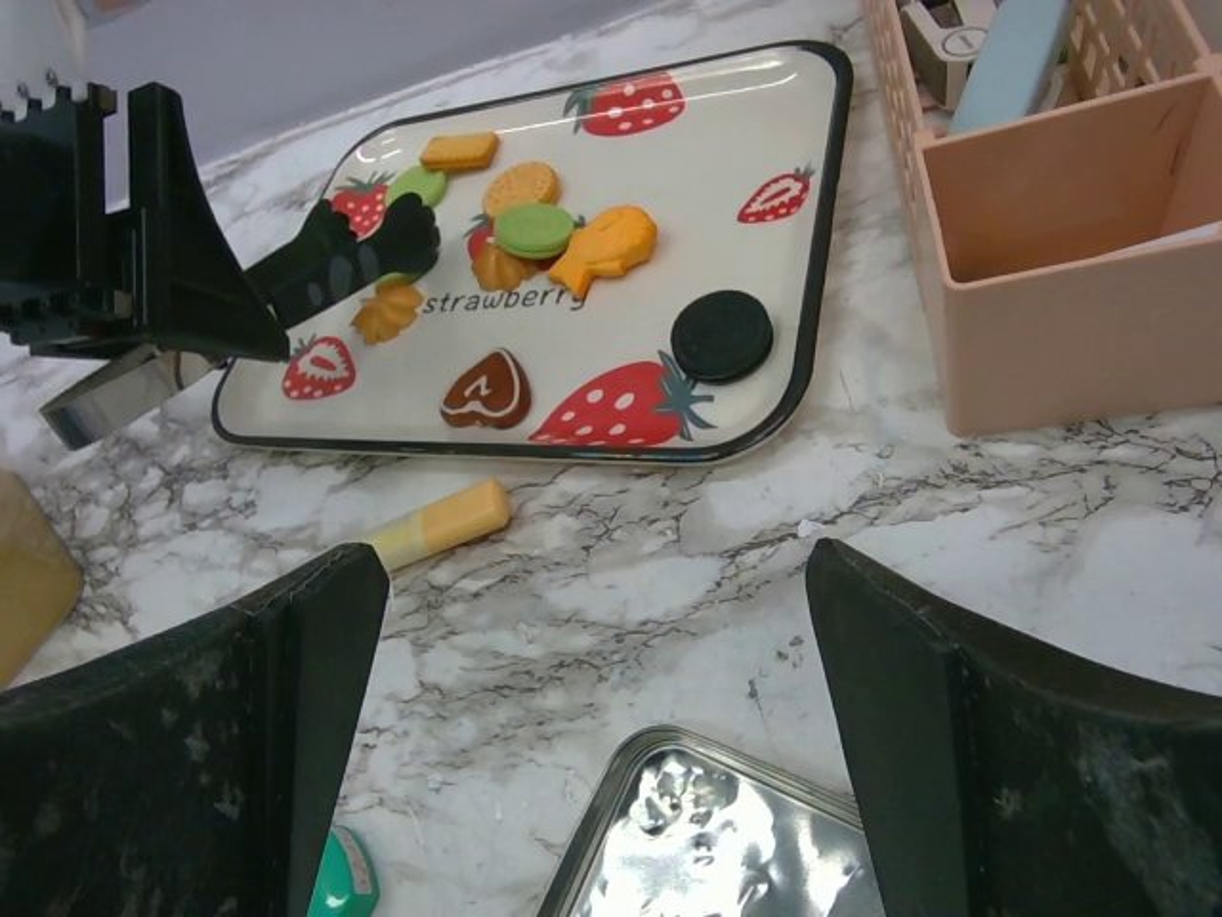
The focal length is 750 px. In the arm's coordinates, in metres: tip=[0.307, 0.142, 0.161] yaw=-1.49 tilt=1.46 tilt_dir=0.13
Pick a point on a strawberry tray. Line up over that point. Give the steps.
Strawberry tray: at (722, 144)
Spot straight below the gripper: (756, 731)
Offset right in the picture ≈ 0.019 m (measured parallel to the ground, though from here the point appears left of the landing spot)
Offset up in the picture ≈ 0.307 m
Picture right, in the arm's axes = (cos(yaw), sin(yaw)) = (cos(-1.49), sin(-1.49)) = (0.081, -0.997)
Picture up, in the arm's axes = (-sin(yaw), cos(yaw)) = (0.997, 0.081)
Move = offset right × picture right + offset up × picture up = 0.019 × (0.081, -0.997) + 0.307 × (0.997, 0.081) = (0.308, 0.006) m
Target = tip + move = (0.307, 0.142) + (0.308, 0.006) = (0.615, 0.148) m
Length of the move = √(0.308² + 0.006²) = 0.308 m
Lined up to begin with (within 0.02 m)? 0.308 ≥ 0.02, so no
